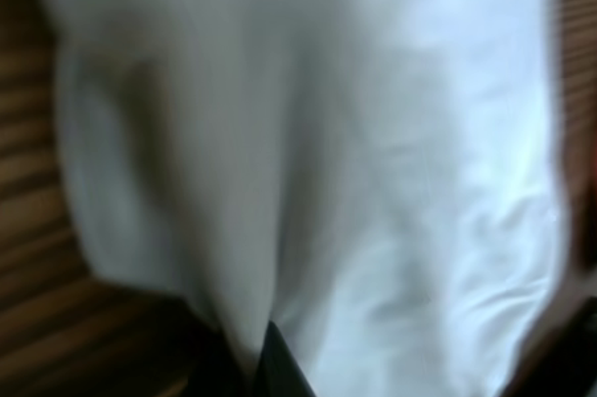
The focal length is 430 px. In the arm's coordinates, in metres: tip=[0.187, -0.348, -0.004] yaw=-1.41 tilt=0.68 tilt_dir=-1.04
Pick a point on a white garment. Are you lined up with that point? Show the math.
White garment: pixel (350, 216)
Going straight down, the gripper lands at: (222, 322)
Offset right in the picture ≈ 0.038 m
Offset up in the picture ≈ 0.021 m
Picture right, in the arm's axes = (cos(yaw), sin(yaw)) = (cos(-1.41), sin(-1.41)) = (0.160, -0.987)
Picture up, in the arm's axes = (-sin(yaw), cos(yaw)) = (0.987, 0.160)
Move = offset right * picture right + offset up * picture up = 0.038 * (0.160, -0.987) + 0.021 * (0.987, 0.160) = (0.027, -0.034) m
Goal = tip + move = (0.187, -0.348) + (0.027, -0.034) = (0.214, -0.382) m
Distance to move = sqrt(0.027^2 + (-0.034)^2) = 0.043 m
Lined up (within 0.02 m)? 0.043 >= 0.02, so no
